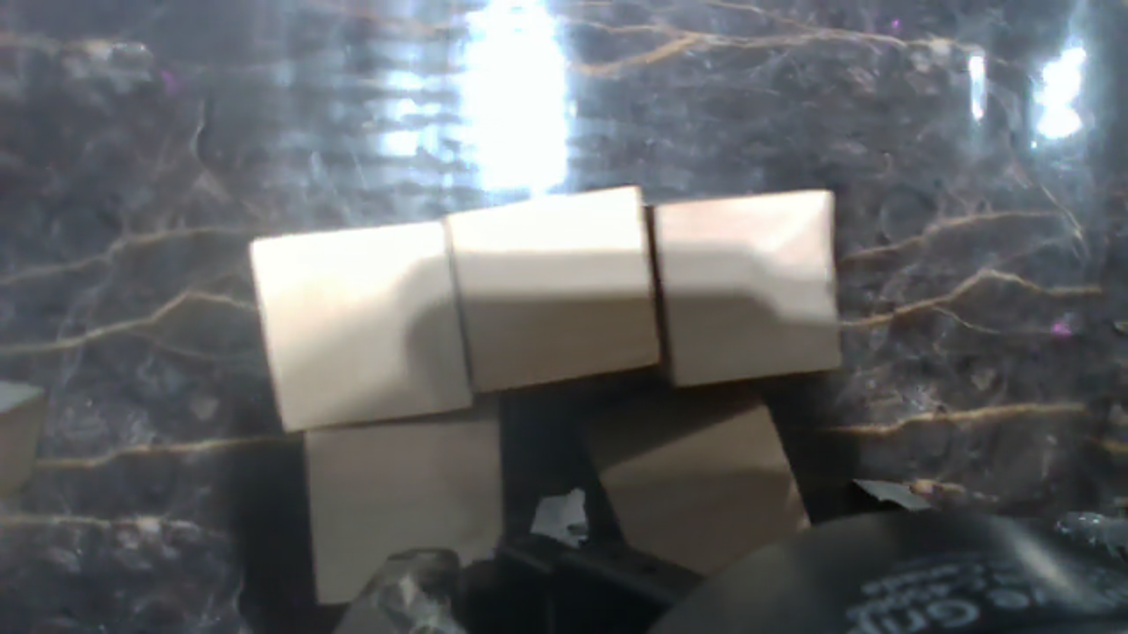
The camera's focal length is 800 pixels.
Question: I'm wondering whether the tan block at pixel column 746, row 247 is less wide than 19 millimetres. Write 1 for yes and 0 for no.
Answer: 0

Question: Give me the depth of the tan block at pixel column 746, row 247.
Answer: approximately 211 millimetres

